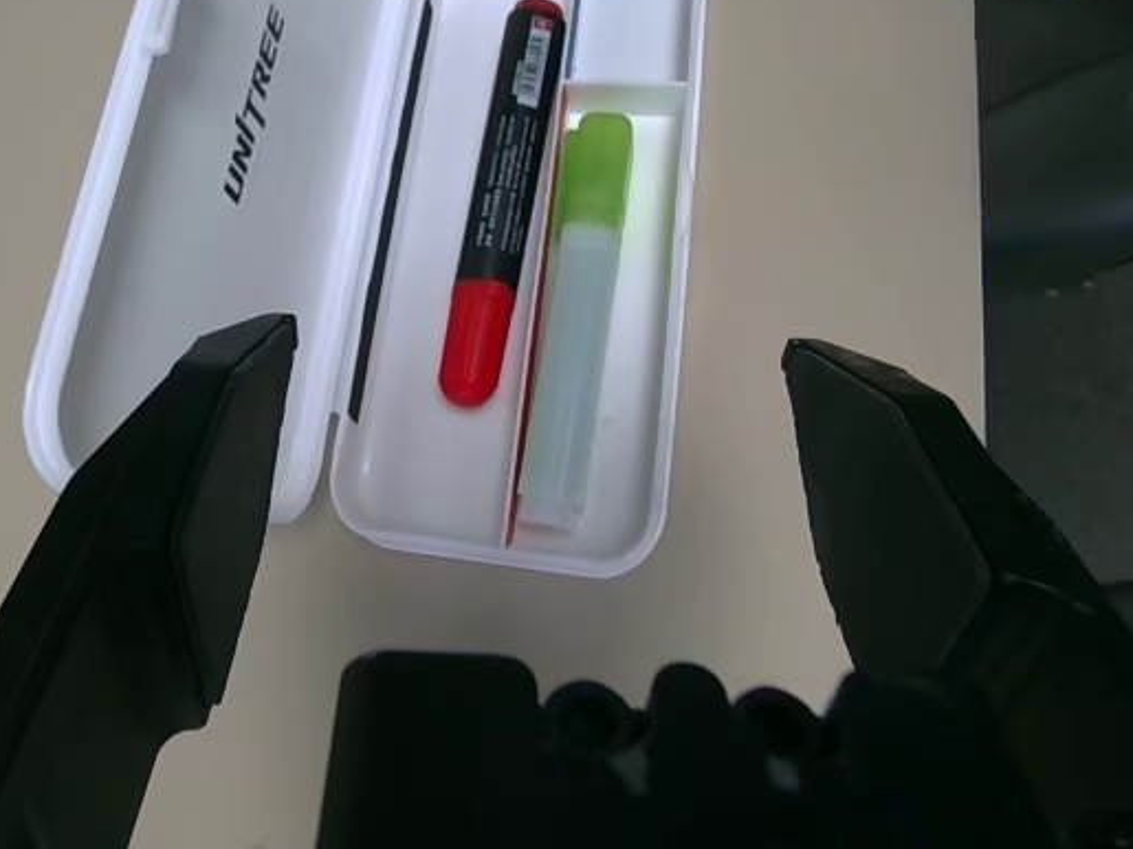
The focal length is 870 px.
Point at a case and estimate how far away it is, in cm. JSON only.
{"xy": [284, 157], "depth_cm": 22.8}
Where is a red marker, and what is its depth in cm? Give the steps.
Location: (533, 45)
Opposite edges: (473, 196), (531, 208)
Span in pixels = sqrt((531 - 473)**2 + (208 - 196)**2) = 59 px
Actual span ~ 1.7 cm
Distance = focal length * actual span / span in pixels = 870 * 1.7 / 59 = 25.1 cm
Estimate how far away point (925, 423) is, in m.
0.090
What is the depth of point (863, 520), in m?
0.098
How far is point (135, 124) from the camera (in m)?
0.174
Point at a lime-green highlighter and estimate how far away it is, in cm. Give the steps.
Location: (592, 194)
Opposite edges: (549, 525), (602, 113)
Span in pixels = sqrt((602 - 549)**2 + (525 - 113)**2) = 415 px
Actual span ~ 11.2 cm
Distance = focal length * actual span / span in pixels = 870 * 11.2 / 415 = 23.5 cm
